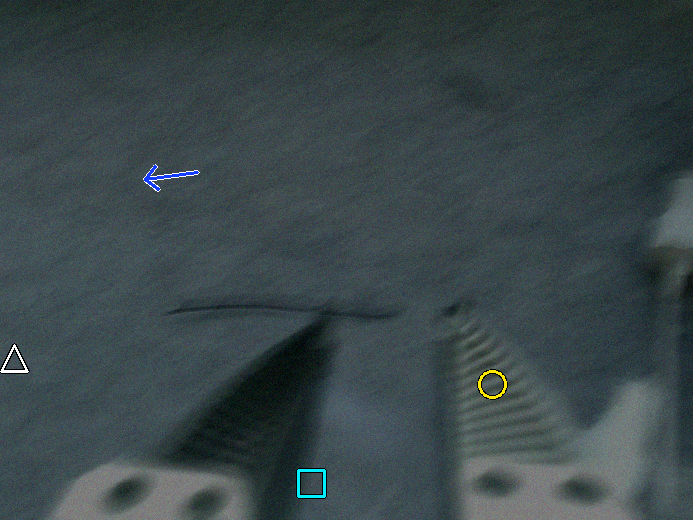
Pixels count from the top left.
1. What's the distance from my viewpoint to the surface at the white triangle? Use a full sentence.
The surface at the white triangle is at a depth of 25.2 cm.
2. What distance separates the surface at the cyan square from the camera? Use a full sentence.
From where the picture was taken, the surface at the cyan square is about 20.4 cm away.
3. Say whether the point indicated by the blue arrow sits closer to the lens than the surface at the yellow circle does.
No.
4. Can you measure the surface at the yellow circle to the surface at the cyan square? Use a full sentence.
The Euclidean distance from the surface at the yellow circle to the surface at the cyan square measures 13.5 cm.
